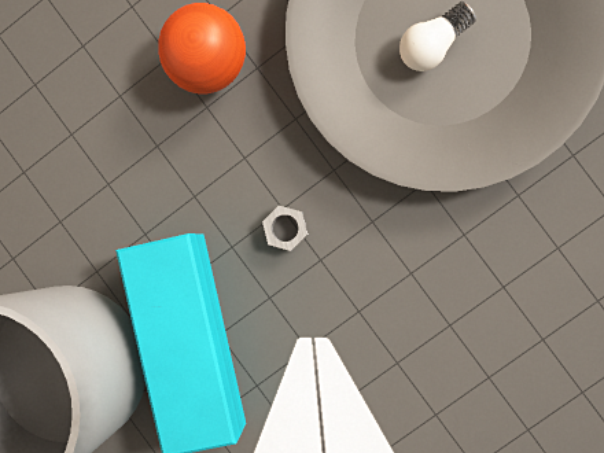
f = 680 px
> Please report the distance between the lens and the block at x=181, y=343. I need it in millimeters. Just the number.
294
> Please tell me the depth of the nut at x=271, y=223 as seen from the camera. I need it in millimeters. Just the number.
320
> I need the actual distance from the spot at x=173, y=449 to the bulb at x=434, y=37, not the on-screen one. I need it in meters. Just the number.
0.215
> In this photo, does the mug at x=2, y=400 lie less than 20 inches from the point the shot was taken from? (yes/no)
yes
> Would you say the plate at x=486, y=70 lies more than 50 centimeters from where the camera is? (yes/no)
no
